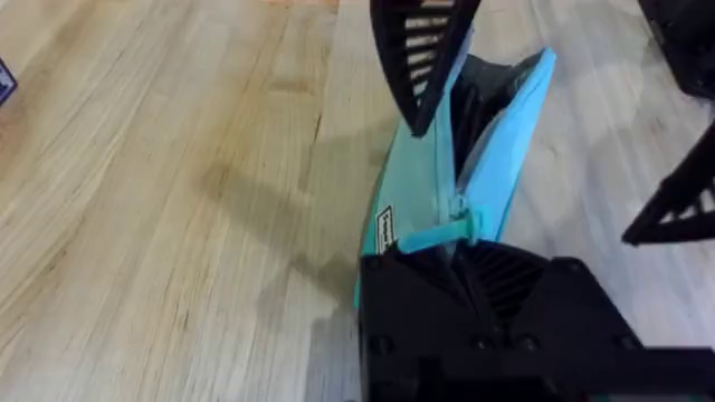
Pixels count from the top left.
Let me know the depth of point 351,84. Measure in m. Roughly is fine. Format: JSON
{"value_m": 0.36}
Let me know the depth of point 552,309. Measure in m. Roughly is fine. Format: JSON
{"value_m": 0.12}
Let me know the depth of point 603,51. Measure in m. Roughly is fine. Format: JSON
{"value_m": 0.44}
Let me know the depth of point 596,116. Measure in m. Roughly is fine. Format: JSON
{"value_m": 0.39}
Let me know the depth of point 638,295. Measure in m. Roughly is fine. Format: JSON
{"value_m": 0.30}
